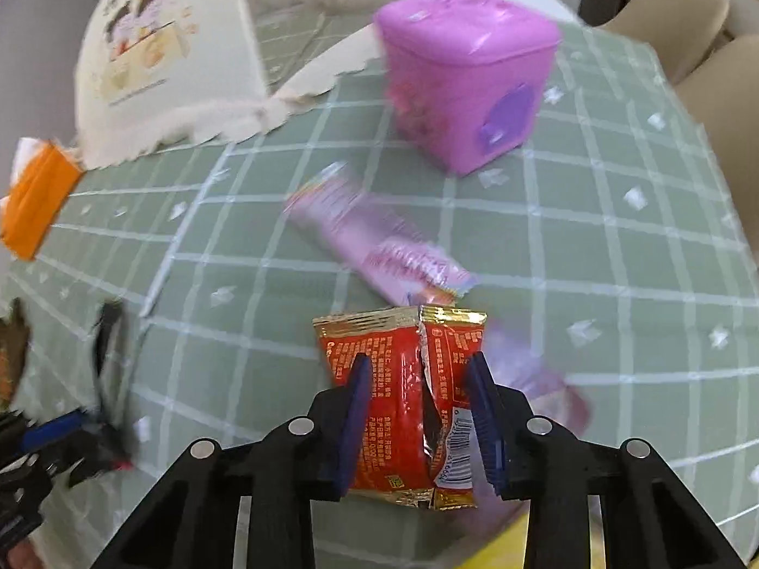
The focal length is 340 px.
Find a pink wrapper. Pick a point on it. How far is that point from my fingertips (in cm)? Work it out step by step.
Where the fingertips would meet: pixel (421, 372), depth ~ 12.9 cm
Pink wrapper: pixel (410, 270), depth ~ 16.9 cm
Ahead = object depth - fingertip depth = 16.9 - 12.9 = 4.0 cm
Right of the fingertips ~ -0.5 cm
Down from the fingertips ~ -4.1 cm
Distance = sqrt(ahead**2 + right**2 + down**2) = sqrt(4.0**2 + (-0.5)**2 + (-4.1)**2) = 5.7 cm
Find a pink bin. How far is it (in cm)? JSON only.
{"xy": [470, 59], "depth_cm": 11.7}
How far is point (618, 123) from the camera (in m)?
0.21
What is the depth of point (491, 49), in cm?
11.5
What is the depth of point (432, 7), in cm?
12.5
